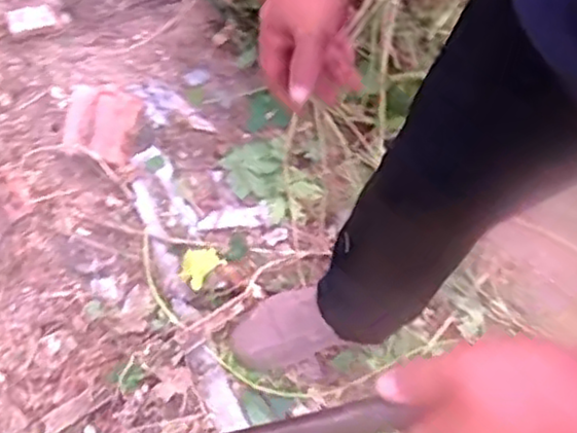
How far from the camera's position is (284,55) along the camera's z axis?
1.880ft

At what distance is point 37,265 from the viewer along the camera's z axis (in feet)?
3.320

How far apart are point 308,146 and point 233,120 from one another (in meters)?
0.131

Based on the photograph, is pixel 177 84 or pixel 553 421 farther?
pixel 177 84

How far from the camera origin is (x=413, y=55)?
3.947 ft

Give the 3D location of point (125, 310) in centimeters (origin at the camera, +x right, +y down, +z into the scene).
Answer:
(-23.7, 13.7, 100.9)

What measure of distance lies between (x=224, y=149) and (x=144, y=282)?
261mm

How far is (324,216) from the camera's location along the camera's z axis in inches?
44.49

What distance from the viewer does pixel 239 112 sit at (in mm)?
1187

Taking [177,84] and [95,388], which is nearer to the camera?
[95,388]

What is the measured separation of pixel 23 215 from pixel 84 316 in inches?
7.39

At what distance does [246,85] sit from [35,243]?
0.447m

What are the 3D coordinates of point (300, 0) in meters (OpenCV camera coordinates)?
(0.008, -0.161, 0.524)

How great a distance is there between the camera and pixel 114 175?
3.545 feet

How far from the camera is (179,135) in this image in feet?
3.735

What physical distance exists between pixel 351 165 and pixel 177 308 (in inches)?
14.17

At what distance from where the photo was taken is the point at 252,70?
121.2 cm

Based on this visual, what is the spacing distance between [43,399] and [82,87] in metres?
0.495

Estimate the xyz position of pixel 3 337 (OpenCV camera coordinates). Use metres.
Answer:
(-0.407, 0.177, 0.963)

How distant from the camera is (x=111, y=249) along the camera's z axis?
1.047 meters
